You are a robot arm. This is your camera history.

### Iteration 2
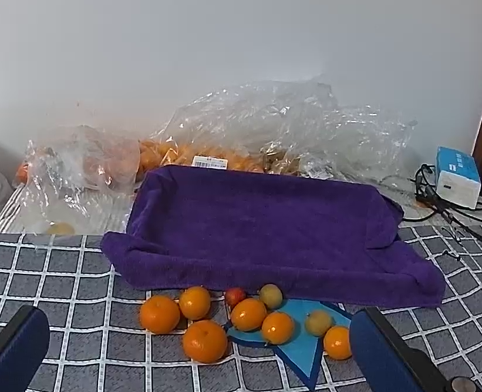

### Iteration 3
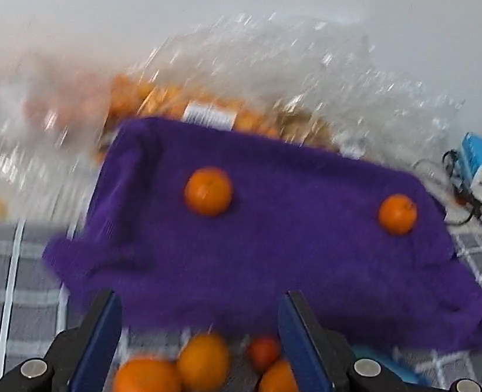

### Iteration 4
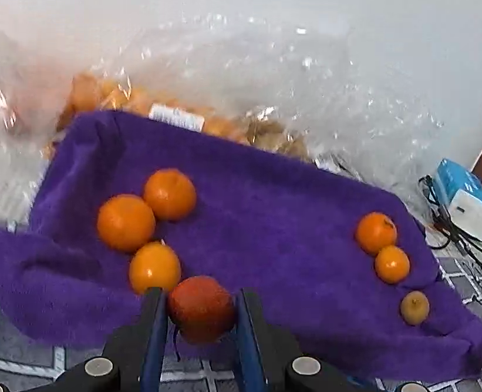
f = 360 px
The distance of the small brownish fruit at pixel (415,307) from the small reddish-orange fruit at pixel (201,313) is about 228 millimeters.
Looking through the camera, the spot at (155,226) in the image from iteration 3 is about 291 millimeters away.
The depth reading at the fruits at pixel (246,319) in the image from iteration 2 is 335 millimeters.
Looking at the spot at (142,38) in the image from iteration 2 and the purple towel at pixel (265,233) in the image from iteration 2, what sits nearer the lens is the purple towel at pixel (265,233) in the image from iteration 2.
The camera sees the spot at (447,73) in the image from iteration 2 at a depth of 640 millimeters.
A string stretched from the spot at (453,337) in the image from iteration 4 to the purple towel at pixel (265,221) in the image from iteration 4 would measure 195 millimeters.
